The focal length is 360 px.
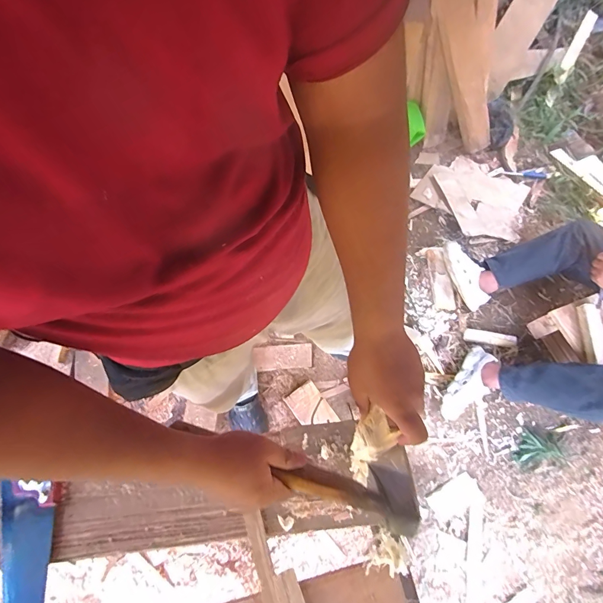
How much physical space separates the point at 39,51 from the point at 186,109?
69 millimetres

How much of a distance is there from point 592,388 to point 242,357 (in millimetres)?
1089

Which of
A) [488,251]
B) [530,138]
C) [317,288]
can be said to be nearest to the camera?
[317,288]

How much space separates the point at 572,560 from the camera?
47.39 inches

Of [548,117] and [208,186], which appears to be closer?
[208,186]

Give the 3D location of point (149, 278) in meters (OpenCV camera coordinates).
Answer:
(-0.108, -0.016, 0.256)

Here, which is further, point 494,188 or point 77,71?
point 494,188

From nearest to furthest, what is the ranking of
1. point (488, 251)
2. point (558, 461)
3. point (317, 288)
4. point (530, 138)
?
point (317, 288)
point (558, 461)
point (488, 251)
point (530, 138)

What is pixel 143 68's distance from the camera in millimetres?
179

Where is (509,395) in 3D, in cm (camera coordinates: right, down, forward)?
(67.9, 30.6, 117.3)

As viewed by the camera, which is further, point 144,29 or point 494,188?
point 494,188

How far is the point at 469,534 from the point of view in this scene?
1.263 metres

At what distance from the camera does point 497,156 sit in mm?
1667

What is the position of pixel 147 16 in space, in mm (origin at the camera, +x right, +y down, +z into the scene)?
(-70, -130, 164)

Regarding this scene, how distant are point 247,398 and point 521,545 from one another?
1072mm

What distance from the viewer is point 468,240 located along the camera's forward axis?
4.956 feet

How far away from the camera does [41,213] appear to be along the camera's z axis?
18.8 cm

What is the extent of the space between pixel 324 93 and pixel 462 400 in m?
1.214

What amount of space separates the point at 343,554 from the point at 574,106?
214.8cm

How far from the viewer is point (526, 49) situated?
1.801 m

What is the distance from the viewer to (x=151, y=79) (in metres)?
0.184

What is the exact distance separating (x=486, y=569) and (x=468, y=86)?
189.2 cm

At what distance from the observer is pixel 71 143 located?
183mm
